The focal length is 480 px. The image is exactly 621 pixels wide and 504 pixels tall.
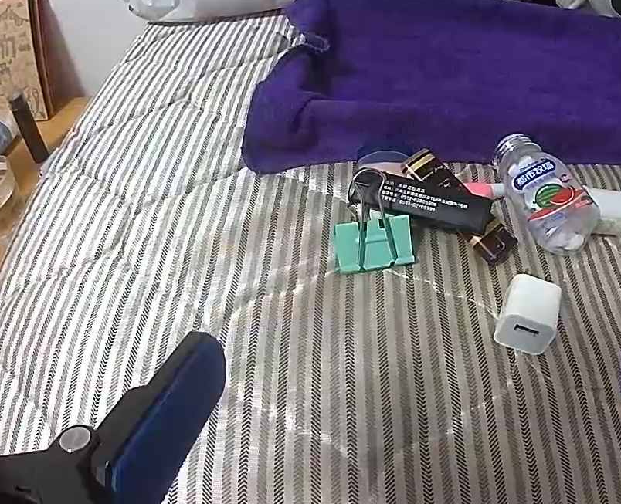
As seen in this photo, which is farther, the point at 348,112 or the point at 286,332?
the point at 348,112

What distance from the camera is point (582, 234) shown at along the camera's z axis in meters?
0.24

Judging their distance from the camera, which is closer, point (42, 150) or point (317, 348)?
point (317, 348)

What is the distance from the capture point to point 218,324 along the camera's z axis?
0.800 feet

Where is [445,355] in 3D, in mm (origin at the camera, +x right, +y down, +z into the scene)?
(64, 52, 222)

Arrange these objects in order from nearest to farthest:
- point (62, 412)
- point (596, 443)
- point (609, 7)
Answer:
point (596, 443)
point (62, 412)
point (609, 7)

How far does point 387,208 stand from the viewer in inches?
10.21

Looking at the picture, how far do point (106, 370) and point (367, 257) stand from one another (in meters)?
0.15

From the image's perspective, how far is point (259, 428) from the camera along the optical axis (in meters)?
0.21

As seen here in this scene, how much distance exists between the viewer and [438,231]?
0.27 meters

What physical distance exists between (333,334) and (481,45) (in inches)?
12.59

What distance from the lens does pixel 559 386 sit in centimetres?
20.2

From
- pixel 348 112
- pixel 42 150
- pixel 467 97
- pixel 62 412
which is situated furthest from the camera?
pixel 42 150

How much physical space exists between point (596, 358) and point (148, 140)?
1.091ft

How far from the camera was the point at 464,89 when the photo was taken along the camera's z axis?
13.74 inches

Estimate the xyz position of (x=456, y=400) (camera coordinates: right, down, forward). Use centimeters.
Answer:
(6.5, 7.1, 20.6)

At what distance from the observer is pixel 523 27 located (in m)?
0.40

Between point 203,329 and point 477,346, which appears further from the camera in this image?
point 203,329

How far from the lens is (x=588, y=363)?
0.680 ft

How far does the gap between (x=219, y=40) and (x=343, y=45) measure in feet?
0.42

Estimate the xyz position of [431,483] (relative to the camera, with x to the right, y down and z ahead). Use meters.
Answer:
(0.047, 0.102, 0.185)

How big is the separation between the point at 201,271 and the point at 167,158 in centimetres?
10.7

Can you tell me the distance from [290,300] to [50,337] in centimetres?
14.4
